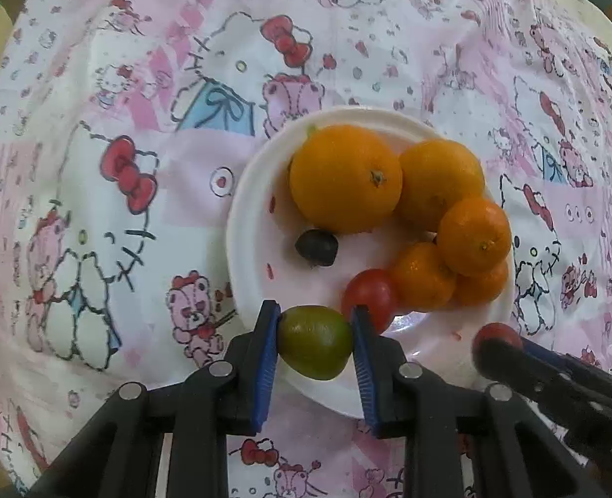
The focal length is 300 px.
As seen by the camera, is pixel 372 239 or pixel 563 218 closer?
pixel 372 239

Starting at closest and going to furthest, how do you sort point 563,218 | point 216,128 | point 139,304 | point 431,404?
point 431,404 < point 139,304 < point 216,128 < point 563,218

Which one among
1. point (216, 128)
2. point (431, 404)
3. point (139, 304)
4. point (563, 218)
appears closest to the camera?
point (431, 404)

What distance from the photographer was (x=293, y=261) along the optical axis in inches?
6.85

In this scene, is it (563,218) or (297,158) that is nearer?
(297,158)

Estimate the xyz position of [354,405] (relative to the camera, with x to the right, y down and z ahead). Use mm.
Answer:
(24, 81, 141)

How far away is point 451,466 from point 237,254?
12.7cm

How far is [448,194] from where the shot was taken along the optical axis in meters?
0.160

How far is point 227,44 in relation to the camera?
18.6 cm

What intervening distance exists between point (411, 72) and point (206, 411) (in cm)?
25.5

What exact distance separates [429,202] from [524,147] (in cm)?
17.1

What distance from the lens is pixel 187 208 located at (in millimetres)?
161

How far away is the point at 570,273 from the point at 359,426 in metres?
0.243

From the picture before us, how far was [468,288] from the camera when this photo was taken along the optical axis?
0.171 m

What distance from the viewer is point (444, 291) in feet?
0.537

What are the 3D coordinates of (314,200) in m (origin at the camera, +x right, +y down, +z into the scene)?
(0.004, -0.025, 0.154)

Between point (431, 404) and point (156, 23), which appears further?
point (156, 23)

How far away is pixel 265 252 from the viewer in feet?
0.540

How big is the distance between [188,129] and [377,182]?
0.388ft

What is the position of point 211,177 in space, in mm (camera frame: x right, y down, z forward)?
(-55, -41, 167)

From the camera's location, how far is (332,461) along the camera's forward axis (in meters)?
0.159

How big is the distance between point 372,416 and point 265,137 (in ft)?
0.541

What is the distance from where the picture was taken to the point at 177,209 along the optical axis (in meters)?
0.160
